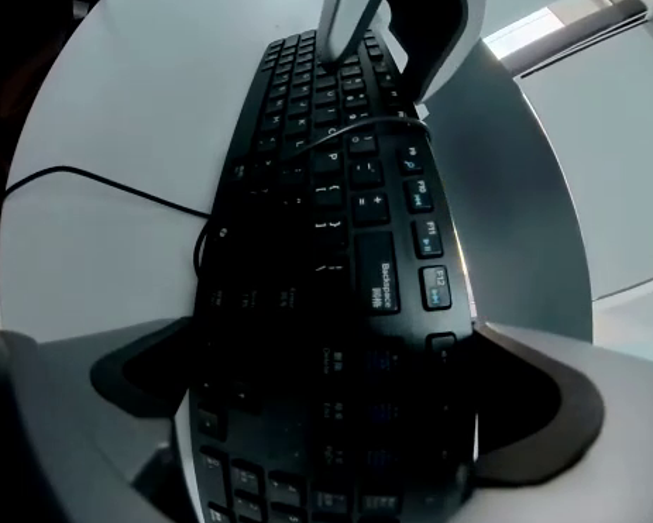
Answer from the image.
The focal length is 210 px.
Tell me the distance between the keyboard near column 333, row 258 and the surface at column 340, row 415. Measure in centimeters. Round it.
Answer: 7 cm
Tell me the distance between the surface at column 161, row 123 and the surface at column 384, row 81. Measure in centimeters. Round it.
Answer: 15 cm
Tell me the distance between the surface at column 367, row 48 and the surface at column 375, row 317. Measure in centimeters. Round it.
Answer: 19 cm
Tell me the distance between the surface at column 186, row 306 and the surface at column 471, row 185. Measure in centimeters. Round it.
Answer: 47 cm
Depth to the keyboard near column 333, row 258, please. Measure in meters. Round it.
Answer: 0.10 m
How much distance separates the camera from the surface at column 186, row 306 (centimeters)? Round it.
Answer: 10 cm
